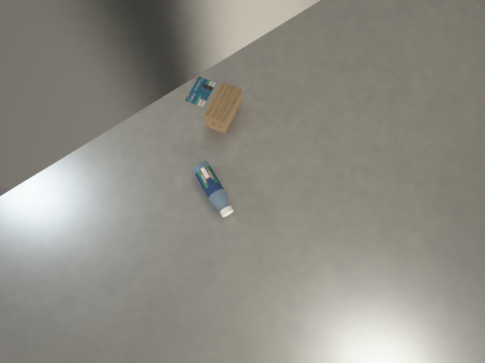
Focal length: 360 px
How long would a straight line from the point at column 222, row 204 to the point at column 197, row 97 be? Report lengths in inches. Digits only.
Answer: 12.9
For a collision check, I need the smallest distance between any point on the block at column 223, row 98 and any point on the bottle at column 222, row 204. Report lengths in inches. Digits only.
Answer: 3.9
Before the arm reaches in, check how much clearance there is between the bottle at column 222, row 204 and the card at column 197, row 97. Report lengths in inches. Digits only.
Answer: 6.8
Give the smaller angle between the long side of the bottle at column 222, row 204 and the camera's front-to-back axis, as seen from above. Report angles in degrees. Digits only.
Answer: 32
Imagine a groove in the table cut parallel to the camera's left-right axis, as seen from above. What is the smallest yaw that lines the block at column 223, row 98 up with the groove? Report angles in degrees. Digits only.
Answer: 66
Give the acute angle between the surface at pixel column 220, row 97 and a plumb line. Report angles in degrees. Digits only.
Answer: 90
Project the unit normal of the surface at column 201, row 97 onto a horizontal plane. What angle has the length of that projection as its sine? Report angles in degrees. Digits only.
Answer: 0
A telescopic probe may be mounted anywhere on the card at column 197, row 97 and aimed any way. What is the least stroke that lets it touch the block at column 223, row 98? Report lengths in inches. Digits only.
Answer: 1.3
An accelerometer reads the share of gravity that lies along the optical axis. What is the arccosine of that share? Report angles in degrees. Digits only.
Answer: 19
